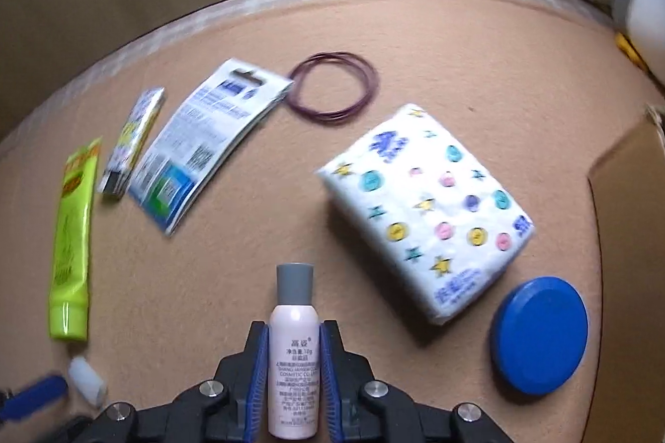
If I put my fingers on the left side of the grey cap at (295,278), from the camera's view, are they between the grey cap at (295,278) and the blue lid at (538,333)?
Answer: no
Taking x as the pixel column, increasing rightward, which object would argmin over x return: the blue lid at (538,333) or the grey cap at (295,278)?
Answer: the grey cap
